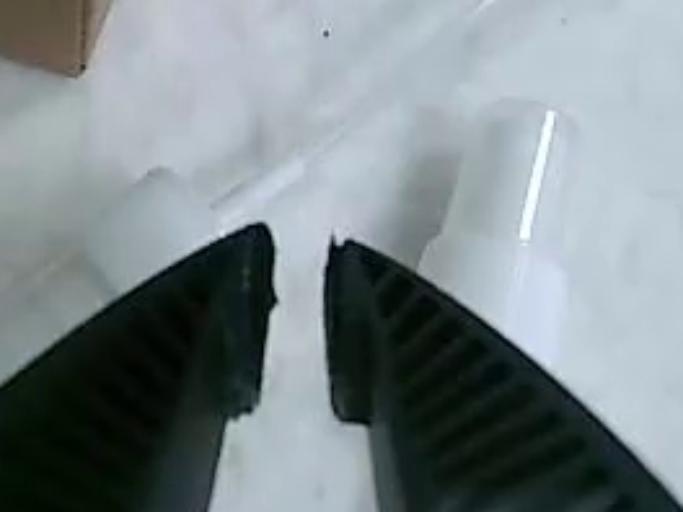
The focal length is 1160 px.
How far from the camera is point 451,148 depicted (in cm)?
20.0

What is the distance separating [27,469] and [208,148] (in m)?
0.10

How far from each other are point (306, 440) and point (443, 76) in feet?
0.22

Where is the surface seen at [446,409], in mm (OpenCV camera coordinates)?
(10, 14, 109)

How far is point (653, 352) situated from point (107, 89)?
0.10 meters

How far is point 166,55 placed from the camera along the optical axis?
0.20 meters

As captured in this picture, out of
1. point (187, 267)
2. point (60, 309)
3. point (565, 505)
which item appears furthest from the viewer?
point (60, 309)

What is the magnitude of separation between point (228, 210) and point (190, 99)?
0.068 ft

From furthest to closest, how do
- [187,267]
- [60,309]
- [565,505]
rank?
[60,309]
[187,267]
[565,505]

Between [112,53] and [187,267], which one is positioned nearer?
[187,267]

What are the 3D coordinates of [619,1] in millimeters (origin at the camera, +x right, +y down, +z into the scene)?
(53, -48, 217)

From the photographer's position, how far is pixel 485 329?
121mm

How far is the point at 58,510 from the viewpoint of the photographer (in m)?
0.10

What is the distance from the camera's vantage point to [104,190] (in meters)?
0.19

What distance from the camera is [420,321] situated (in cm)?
12.3

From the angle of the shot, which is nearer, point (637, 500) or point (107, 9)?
point (637, 500)

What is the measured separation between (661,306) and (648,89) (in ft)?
0.14

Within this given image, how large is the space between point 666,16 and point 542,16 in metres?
0.03

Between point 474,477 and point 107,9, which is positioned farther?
point 107,9

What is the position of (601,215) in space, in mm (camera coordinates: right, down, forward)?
(45, -7, 202)

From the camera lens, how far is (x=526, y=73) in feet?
0.68

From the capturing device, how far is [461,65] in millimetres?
205

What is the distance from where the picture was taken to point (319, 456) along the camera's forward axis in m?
0.18
